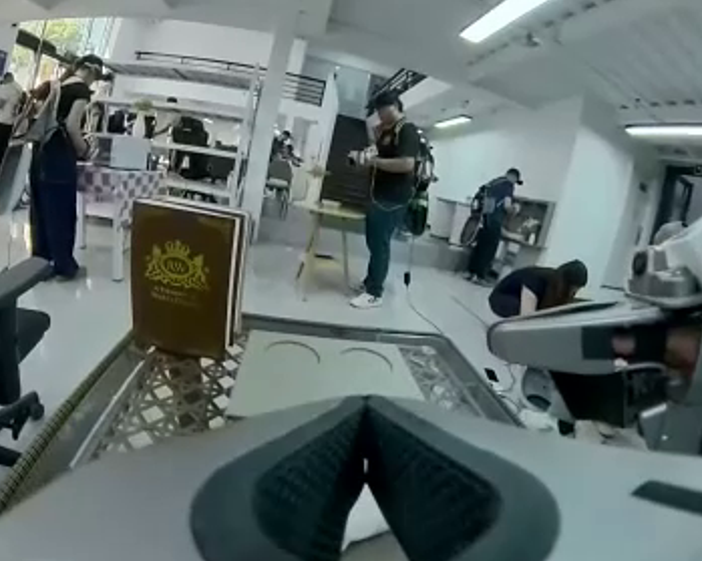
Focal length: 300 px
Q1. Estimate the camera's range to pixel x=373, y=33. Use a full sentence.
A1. Along the camera's viewing axis, pixel x=373, y=33 is 297.0 cm out.

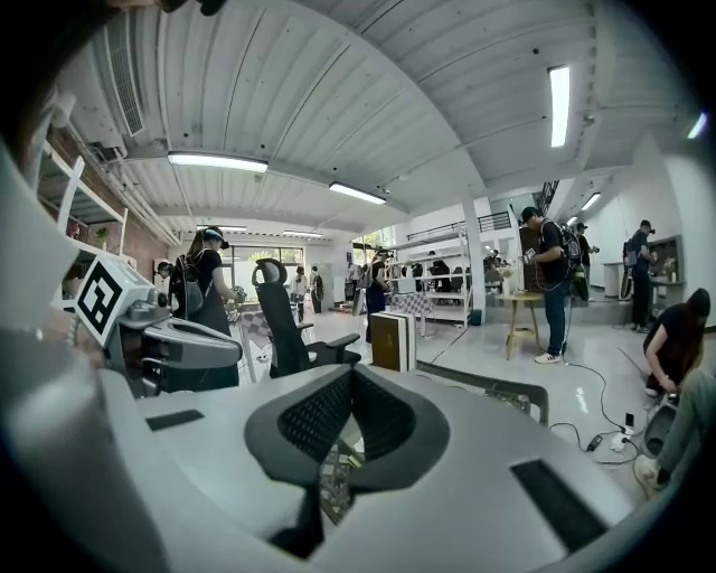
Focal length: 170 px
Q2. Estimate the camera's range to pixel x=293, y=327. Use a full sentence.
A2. Along the camera's viewing axis, pixel x=293, y=327 is 85.8 cm out.

